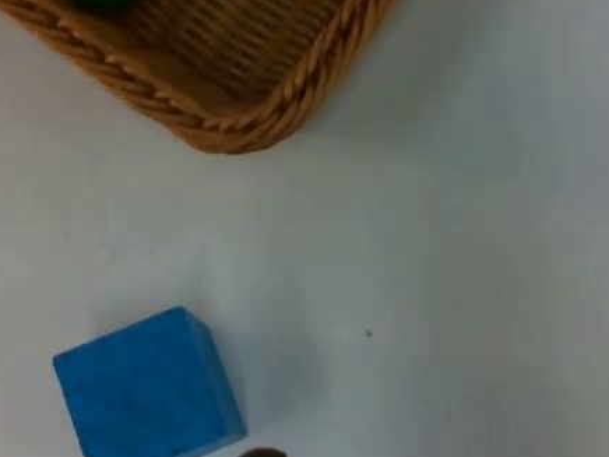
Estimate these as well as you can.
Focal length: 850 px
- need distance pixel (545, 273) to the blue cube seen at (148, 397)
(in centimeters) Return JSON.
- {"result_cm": 16.6}
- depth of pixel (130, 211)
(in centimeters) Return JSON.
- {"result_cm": 36.9}
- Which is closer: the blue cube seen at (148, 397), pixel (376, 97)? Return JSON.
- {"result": "blue cube seen at (148, 397)"}
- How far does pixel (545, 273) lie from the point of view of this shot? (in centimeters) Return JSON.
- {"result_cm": 34.7}
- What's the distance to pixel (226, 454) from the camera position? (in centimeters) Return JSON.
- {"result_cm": 34.0}
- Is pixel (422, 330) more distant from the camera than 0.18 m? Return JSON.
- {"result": true}
